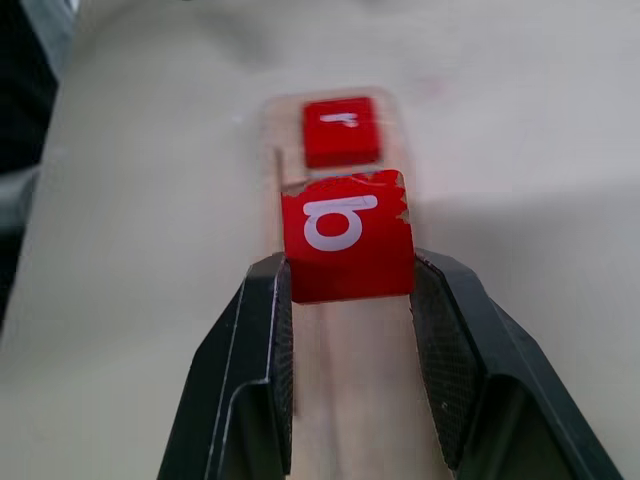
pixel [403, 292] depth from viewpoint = 9.2 centimeters
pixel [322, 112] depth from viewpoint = 16.9 centimeters
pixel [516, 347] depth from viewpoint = 6.2 centimeters
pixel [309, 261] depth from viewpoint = 9.7 centimeters
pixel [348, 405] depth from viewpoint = 12.0 centimeters
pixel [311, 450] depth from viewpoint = 11.7 centimeters
